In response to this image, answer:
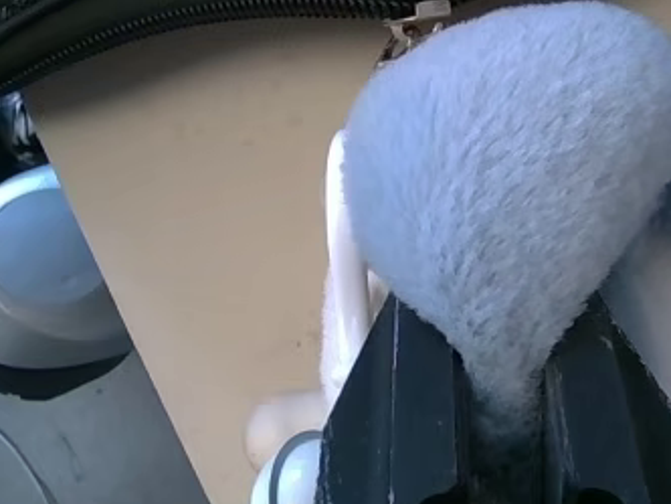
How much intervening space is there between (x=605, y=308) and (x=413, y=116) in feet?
0.117

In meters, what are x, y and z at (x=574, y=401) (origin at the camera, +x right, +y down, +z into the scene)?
(0.026, 0.017, 0.086)

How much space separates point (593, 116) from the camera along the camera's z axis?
3.76 inches

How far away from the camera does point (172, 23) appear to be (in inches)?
6.68

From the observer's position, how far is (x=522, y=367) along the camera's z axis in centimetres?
9.5

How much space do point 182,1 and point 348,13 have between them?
0.037 meters

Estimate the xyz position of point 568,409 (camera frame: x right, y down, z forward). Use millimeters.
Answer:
(25, 17, 85)

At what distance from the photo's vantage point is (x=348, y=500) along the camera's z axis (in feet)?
0.262

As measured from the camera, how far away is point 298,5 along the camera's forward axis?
0.154m

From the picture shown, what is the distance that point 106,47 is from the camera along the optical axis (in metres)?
0.177

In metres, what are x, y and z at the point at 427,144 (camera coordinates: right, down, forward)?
(0.012, -0.014, 0.101)

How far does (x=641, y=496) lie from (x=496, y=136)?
4.5 centimetres

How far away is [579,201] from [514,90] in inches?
0.64

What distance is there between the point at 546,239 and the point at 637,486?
0.031 metres

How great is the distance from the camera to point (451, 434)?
83mm

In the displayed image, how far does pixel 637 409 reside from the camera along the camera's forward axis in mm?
84

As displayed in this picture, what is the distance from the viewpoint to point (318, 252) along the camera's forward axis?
159mm
